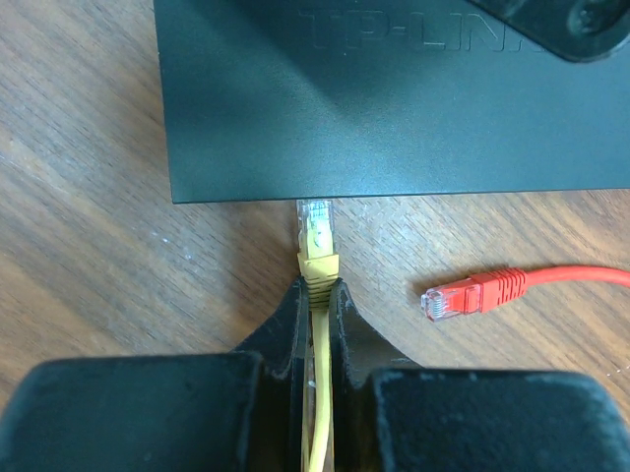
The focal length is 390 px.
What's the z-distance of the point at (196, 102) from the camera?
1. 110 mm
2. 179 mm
1
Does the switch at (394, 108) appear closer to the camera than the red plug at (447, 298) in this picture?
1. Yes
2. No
1
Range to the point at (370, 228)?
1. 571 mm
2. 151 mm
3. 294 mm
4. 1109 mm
2
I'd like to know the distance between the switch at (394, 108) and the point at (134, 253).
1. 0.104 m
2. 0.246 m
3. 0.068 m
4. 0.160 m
1
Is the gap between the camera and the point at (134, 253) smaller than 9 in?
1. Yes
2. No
1
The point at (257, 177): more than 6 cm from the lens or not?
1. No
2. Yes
2
